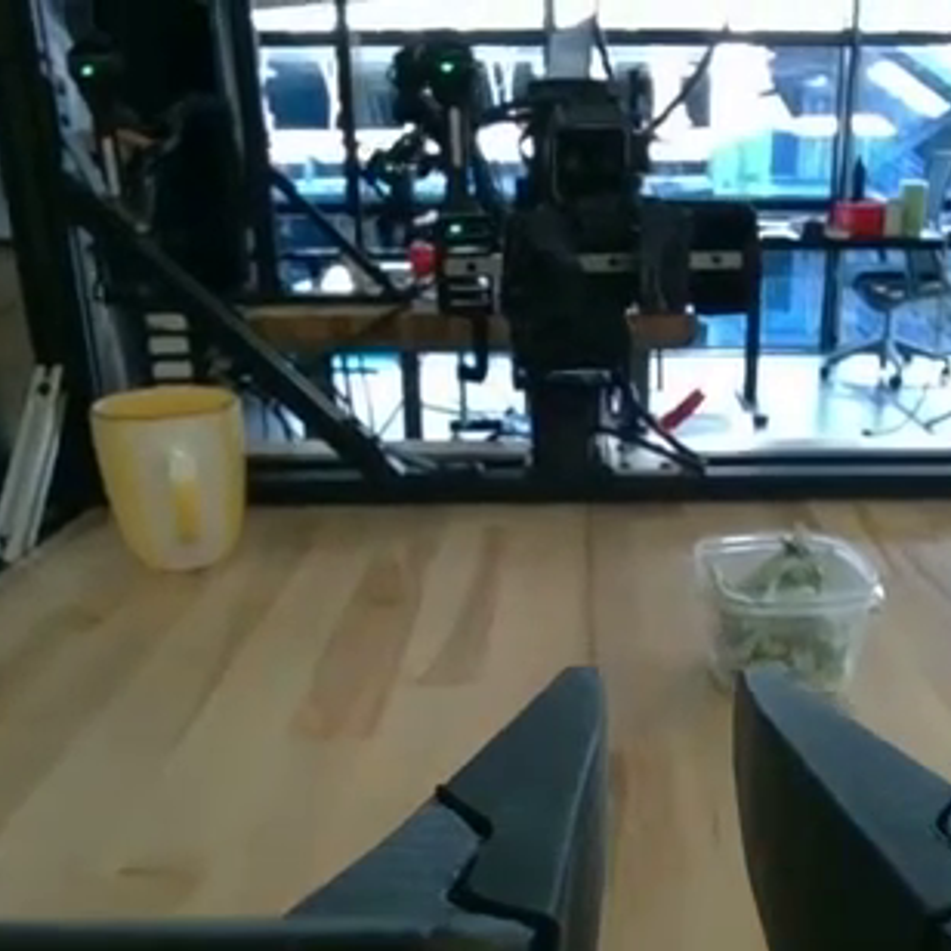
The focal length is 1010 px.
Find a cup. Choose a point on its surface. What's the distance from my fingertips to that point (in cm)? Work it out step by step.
Where the fingertips would meet: pixel (694, 721), depth ≈ 10.9 cm
Cup: pixel (165, 427), depth ≈ 58.6 cm
Forward = object depth - fingertip depth = 58.6 - 10.9 = 47.7 cm
Right of the fingertips ≈ -26.2 cm
Down from the fingertips ≈ -9.0 cm
Total distance = √(forward² + right² + down²) = √(47.7² + (-26.2)² + (-9.0)²) = 55.2 cm
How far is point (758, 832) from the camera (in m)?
0.098
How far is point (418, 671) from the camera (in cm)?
51.2
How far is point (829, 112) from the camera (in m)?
4.135
